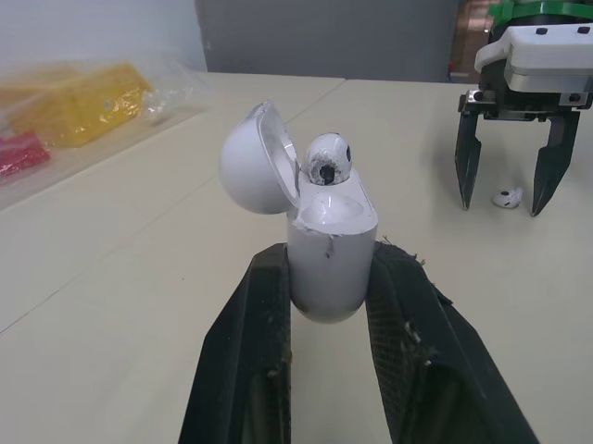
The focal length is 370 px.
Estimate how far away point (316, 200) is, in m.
0.08
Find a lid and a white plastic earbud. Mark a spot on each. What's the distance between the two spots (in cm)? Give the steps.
Lid: pixel (260, 168), depth ≈ 7.4 cm
White plastic earbud: pixel (328, 159), depth ≈ 7.9 cm
Offset in the image plane ≈ 1.4 cm
Depth offset = 7.9 - 7.4 = 0.5 cm
Total distance = √(offset in the image plane² + depth offset²) = √(1.4² + 0.5²) = 1.5 cm
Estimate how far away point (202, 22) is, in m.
0.79
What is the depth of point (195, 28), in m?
0.79
